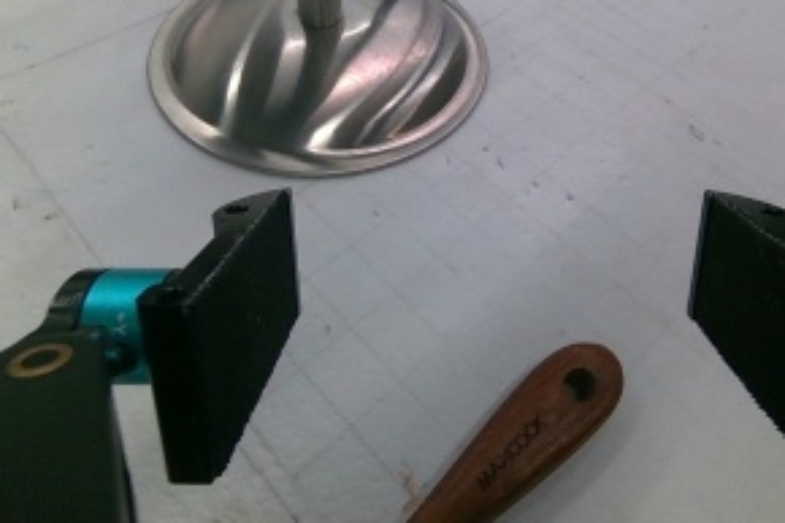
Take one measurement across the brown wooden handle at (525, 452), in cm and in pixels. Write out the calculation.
Physical size ≈ 2.1 cm
Edges: (490, 417), (547, 475)
Apparent size = √((547 - 490)² + (475 - 417)²) = 81 px
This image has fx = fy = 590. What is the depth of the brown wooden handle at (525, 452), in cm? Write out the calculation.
Depth = focal length · physical size / apparent size = 590 · 2.1 / 81 = 15.3 cm
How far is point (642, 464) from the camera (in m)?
0.169
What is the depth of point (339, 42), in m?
0.261
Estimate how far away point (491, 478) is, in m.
0.151
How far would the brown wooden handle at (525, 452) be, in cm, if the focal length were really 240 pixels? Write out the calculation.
Depth = focal length · physical size / apparent size = 240 · 2.1 / 81 = 6.2 cm
